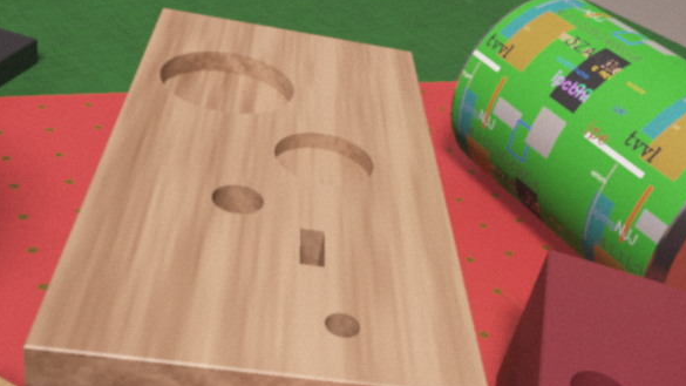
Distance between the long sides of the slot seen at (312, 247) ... 7 mm
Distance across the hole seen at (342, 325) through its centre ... 9 mm
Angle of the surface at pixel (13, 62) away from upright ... 1 deg
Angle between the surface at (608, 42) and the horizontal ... 17 deg
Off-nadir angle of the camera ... 58 deg
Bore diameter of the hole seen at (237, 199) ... 14 mm
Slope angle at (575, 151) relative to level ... 75 deg
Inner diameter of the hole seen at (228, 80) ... 46 mm
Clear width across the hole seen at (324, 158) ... 31 mm
